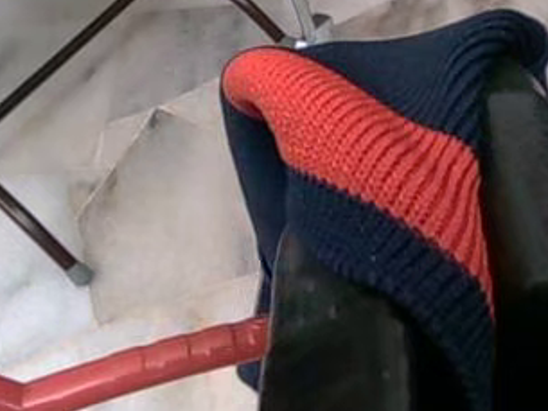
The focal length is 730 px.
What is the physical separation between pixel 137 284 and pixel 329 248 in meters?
0.906

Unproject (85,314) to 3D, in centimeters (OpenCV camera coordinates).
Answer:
(-22.9, 13.1, 93.9)

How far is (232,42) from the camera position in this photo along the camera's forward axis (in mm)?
1115

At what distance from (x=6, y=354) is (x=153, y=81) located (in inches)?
16.71

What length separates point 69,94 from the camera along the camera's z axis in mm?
1117

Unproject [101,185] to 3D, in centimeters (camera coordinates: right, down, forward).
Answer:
(-23.5, -3.0, 102.5)

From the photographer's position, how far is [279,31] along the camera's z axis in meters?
1.054

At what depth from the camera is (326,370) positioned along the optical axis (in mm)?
71

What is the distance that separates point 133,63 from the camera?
112.7cm

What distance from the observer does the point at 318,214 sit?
0.062 m

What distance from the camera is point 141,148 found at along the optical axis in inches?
41.12

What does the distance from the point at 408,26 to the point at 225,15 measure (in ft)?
0.970

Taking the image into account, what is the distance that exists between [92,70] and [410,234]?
1131mm

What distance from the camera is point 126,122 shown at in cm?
107.2

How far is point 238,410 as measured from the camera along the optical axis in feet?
2.798

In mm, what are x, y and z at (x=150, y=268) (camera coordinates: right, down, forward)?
(-155, 76, 954)

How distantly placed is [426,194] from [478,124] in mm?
12

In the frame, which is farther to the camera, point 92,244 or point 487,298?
point 92,244

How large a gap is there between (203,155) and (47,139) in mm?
240
